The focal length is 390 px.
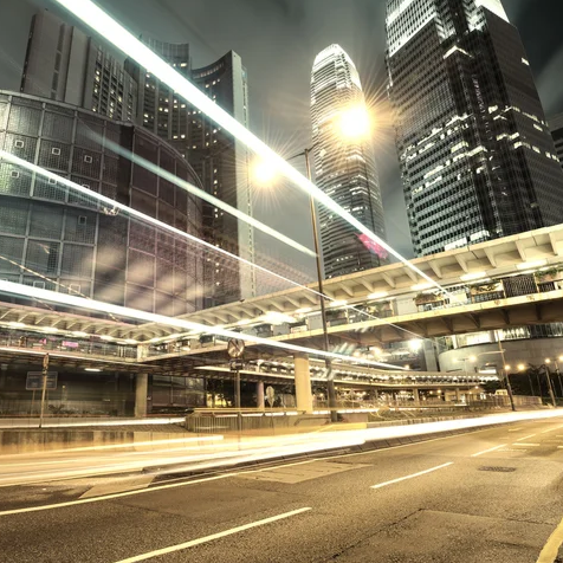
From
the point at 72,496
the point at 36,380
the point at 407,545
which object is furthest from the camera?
the point at 36,380

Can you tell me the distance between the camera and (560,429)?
25988 mm

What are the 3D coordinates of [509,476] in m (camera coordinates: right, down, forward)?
(5.42, 4.66, 9.64)

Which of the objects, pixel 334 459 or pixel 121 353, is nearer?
pixel 334 459

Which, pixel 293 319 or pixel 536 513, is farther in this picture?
pixel 293 319

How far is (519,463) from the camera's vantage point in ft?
38.6

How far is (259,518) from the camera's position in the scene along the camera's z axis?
19.5ft

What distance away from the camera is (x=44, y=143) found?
71566mm

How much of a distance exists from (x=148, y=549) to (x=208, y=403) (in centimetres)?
7409

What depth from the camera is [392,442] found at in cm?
1885

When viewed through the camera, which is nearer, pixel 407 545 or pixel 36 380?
pixel 407 545

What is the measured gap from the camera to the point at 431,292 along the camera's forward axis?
30400 millimetres

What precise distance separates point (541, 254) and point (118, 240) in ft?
221

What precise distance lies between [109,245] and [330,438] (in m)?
64.9

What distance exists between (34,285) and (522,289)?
6715 cm

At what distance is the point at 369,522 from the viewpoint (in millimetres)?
5742

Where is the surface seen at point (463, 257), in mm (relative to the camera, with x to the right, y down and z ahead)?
(12883, -1705, 28799)

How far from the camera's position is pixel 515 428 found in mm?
28085

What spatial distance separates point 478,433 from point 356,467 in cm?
1734

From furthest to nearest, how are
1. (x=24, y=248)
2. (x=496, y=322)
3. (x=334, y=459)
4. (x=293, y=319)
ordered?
(x=24, y=248) > (x=293, y=319) > (x=496, y=322) > (x=334, y=459)

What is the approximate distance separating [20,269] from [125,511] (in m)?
68.8

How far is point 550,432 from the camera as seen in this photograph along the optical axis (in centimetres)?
2410

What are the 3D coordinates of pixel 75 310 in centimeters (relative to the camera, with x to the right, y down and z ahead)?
(-3560, 502, 6570)
